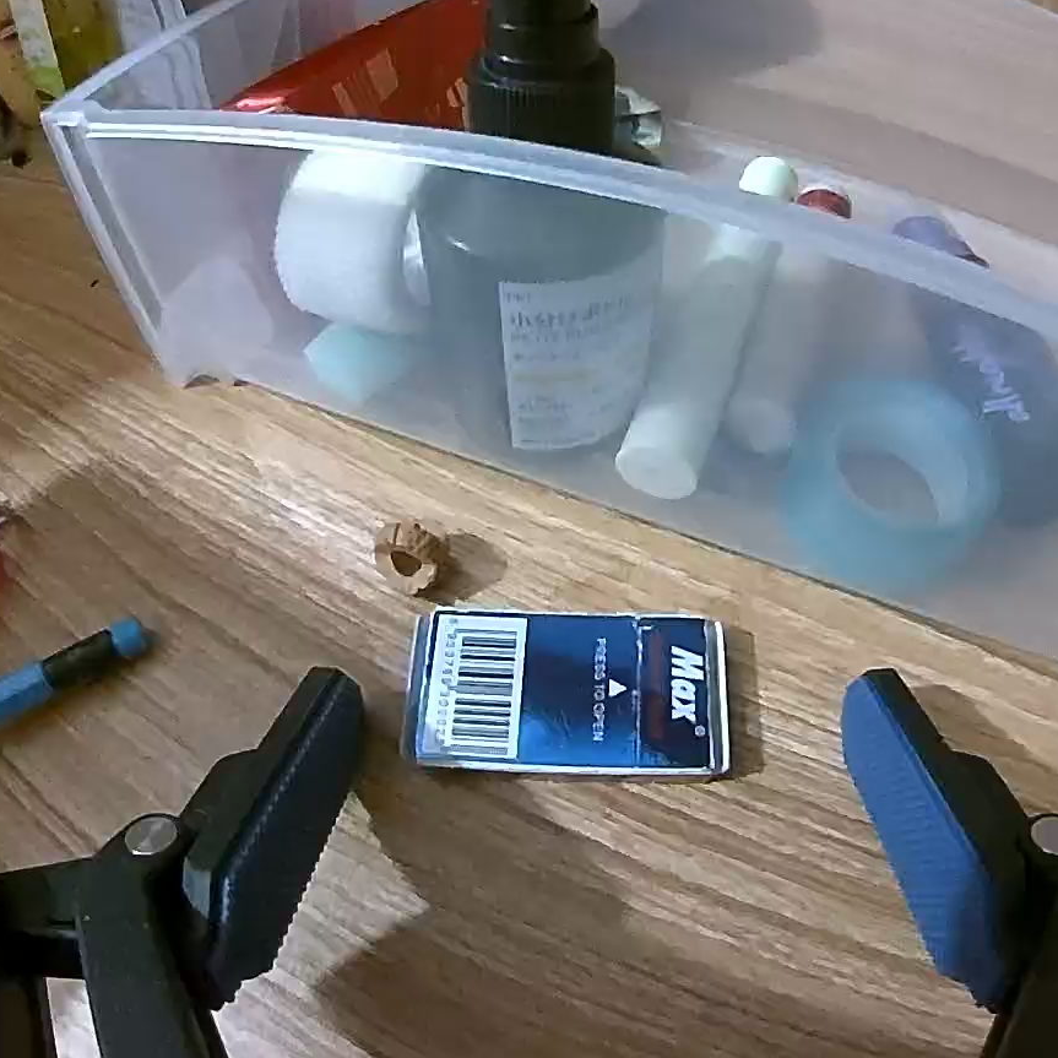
<question>From the camera's point of view, is the small blue box or the dark bottle seen at column 1051, row 452 farther away? Answer in a sentence.</question>
<answer>Given the dark bottle seen at column 1051, row 452 and the small blue box, the farther one from the lens is the small blue box.</answer>
<question>Sanity check: how long is the small blue box really in millimeters? No need to be exact. Answer in a sentence.</question>
<answer>In the real world, the longest dimension of the small blue box is about 51 mm.</answer>
<question>The small blue box seen at column 505, row 690 to the dark bottle seen at column 1051, row 452, how far in millimeters? No need to be exact. Answer in a sentence.</question>
<answer>The dark bottle seen at column 1051, row 452 lies at a distance from the small blue box seen at column 505, row 690 of about 88 mm.</answer>
